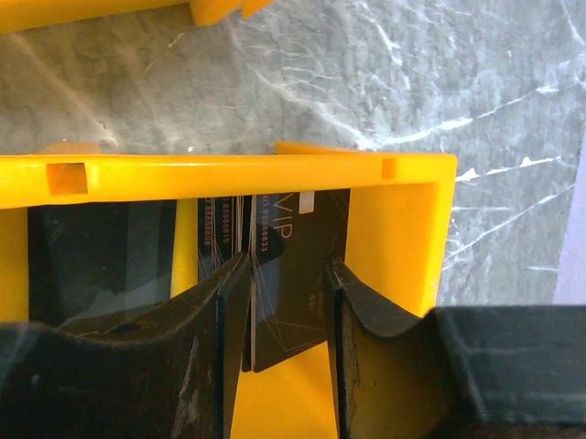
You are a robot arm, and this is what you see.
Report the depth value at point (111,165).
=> About 8 cm.
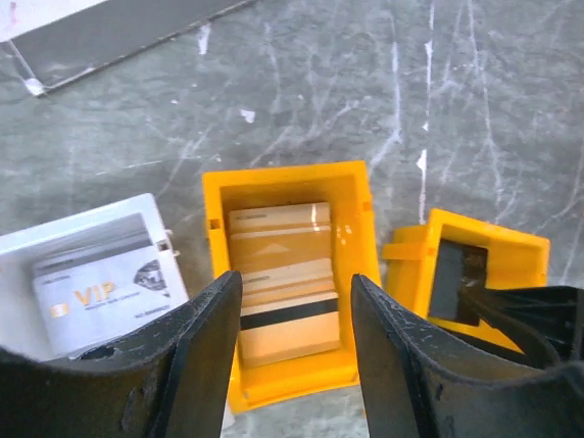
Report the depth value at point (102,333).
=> About 29 cm.
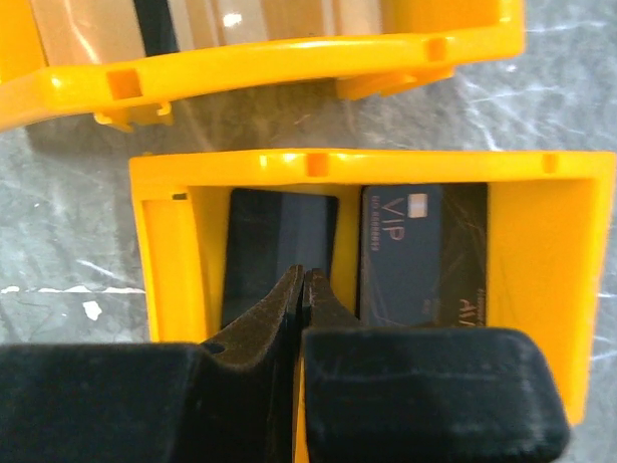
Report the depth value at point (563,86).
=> About 23 cm.
